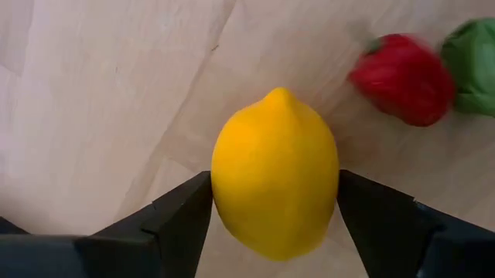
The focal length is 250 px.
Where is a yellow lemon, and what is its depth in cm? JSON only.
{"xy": [275, 174], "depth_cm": 8.4}
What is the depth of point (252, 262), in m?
0.157
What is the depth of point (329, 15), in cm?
10.7
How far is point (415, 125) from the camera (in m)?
0.097
